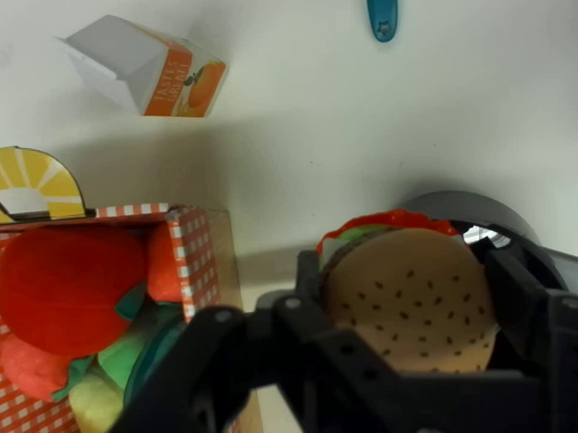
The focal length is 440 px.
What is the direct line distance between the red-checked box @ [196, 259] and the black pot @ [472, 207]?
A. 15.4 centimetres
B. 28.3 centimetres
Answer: A.
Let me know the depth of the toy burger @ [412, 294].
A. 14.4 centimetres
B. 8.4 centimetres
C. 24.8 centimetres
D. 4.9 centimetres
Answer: A.
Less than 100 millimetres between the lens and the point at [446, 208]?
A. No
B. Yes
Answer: A.
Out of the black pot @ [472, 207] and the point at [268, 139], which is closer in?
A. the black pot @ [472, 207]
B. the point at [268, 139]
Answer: A.
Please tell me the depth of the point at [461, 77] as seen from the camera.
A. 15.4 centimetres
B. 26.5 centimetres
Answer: B.
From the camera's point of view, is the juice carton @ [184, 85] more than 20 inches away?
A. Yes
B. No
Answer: B.
